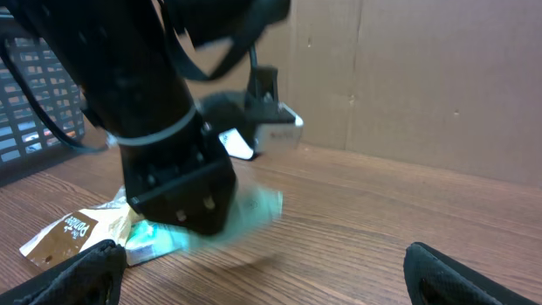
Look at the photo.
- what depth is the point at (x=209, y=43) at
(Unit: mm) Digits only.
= 155
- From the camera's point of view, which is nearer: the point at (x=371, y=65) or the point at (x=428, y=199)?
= point at (x=428, y=199)
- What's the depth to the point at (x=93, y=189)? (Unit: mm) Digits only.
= 490
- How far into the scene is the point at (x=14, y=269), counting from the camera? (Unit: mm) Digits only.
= 329
